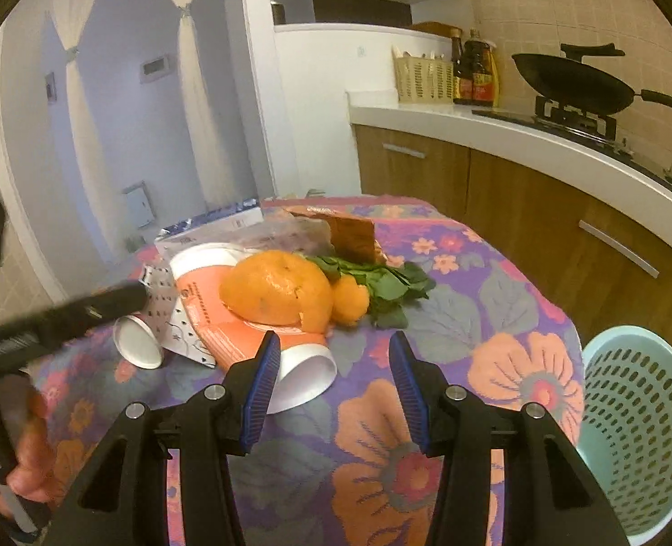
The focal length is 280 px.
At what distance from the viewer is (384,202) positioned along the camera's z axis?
36.8 centimetres

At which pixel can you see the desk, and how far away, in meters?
(474, 294), 0.212 meters

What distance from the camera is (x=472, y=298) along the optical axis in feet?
0.687

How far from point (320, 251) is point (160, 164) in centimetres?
196.4

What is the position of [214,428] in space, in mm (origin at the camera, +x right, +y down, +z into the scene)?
(-33, 42, 62)

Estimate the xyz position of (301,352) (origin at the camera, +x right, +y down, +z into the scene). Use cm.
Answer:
(-1.7, 4.0, 13.5)

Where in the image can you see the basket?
(642, 431)

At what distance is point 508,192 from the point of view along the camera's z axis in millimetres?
377

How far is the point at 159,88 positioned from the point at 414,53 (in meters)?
1.660

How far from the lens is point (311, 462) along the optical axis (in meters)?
0.130

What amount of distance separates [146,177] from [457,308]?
209.1cm

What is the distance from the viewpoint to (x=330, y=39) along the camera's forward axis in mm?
538

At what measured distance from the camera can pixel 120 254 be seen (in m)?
0.848

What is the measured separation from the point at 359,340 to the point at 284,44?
69.0cm

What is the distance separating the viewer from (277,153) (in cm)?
65.2

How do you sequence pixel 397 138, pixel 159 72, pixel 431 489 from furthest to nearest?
pixel 159 72
pixel 397 138
pixel 431 489

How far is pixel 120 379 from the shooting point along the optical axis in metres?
0.185

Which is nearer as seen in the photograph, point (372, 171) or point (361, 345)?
point (361, 345)

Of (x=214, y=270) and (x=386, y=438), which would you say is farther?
(x=214, y=270)
